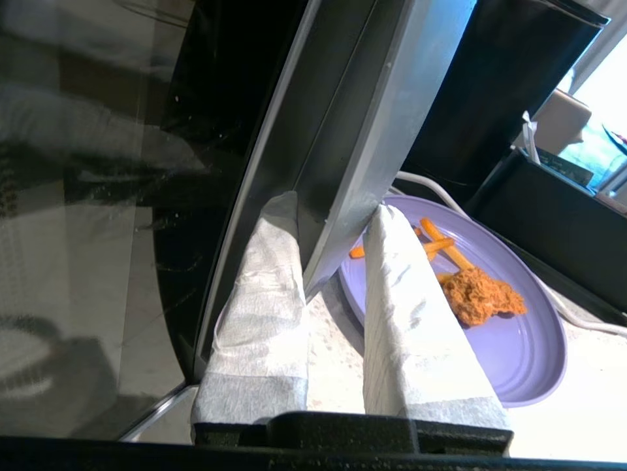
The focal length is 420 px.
**Question:** Work out how far the spot at pixel x=291, y=169 is from the camera's viewpoint. I need it in centimeters. Round it. Say it as you would aloud.
**Answer:** twelve centimetres

**Question:** How far back from the lens is the spot at pixel x=528, y=314? I need it in centimeters. Round it. Say it as you would aloud.
**Answer:** thirty-five centimetres

**Question:** I'd like the distance from the camera to the spot at pixel x=445, y=192. I need it in centimeters. Round it. Say it as you would aloud.
**Answer:** forty-one centimetres

